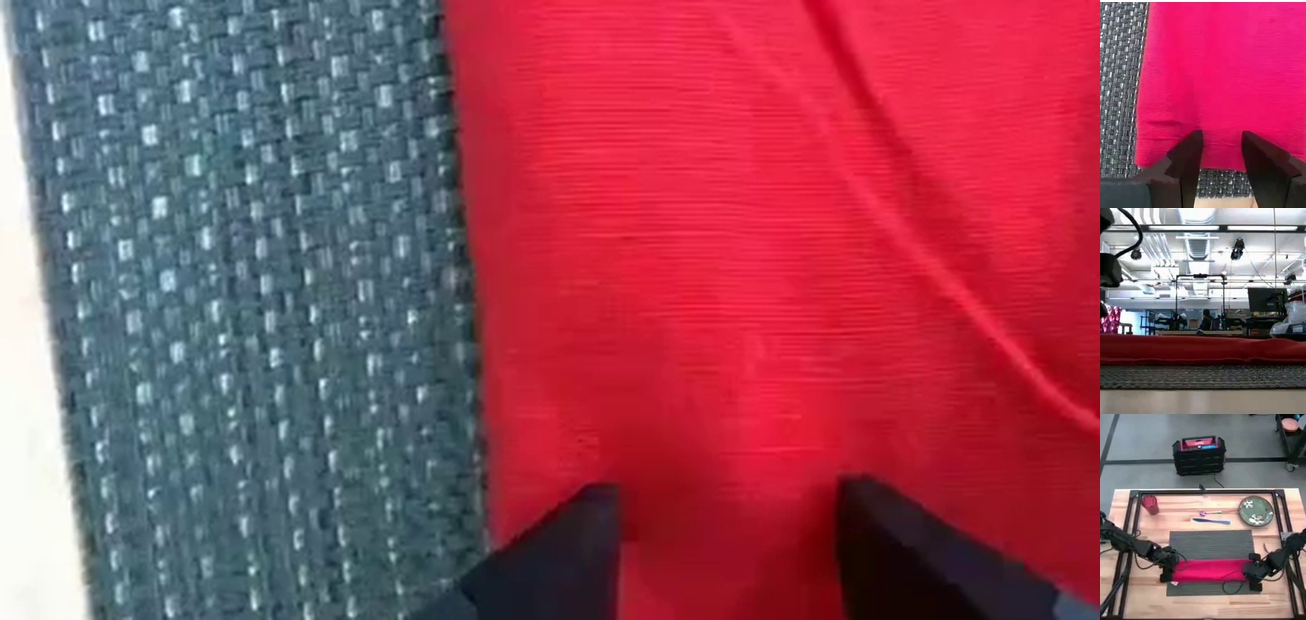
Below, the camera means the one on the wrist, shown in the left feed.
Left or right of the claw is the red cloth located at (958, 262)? Right.
